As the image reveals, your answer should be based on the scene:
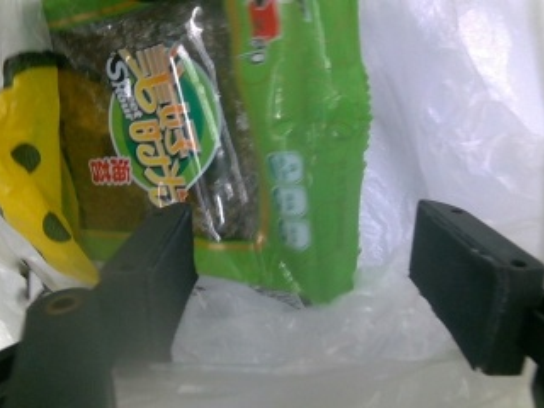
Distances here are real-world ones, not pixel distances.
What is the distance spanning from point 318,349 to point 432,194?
83mm

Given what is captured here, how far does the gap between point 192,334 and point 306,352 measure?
49 mm

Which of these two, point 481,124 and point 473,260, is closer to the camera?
point 473,260

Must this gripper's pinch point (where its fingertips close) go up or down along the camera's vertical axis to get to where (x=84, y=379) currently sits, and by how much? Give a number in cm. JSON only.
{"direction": "down", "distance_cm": 1.7}

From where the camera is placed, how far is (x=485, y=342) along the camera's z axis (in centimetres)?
6.5

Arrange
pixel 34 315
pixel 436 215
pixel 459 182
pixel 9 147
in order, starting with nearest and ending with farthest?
pixel 34 315, pixel 436 215, pixel 9 147, pixel 459 182

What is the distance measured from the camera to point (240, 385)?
0.508 ft

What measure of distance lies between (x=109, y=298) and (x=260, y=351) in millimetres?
101

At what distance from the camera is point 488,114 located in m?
0.171

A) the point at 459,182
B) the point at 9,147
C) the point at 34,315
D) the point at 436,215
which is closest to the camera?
the point at 34,315

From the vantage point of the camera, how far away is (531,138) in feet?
0.548

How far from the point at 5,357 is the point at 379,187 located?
146 millimetres

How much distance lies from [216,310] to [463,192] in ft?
0.388

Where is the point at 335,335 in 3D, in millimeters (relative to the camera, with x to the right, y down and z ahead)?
(26, 55, 153)

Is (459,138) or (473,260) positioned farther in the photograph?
(459,138)

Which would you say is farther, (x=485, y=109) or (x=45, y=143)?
(x=485, y=109)

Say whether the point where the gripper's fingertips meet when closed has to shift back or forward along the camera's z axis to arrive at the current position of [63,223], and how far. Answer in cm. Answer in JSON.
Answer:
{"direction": "forward", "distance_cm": 2.3}

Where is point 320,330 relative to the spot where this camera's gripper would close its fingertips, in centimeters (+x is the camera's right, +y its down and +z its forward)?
(1.1, 4.6, 4.0)

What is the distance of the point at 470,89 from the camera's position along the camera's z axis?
0.175 metres

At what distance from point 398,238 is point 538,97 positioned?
0.096 meters

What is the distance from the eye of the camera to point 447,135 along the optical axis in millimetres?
170

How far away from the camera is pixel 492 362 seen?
64mm

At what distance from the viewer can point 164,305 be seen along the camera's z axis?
7.6 cm

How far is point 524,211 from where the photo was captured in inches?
6.20

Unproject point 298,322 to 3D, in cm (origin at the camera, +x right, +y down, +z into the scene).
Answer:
(1.1, 4.9, 15.2)

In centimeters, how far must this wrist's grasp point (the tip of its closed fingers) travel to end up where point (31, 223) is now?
9.4

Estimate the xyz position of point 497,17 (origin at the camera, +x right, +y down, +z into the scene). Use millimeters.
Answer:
(114, -95, 186)
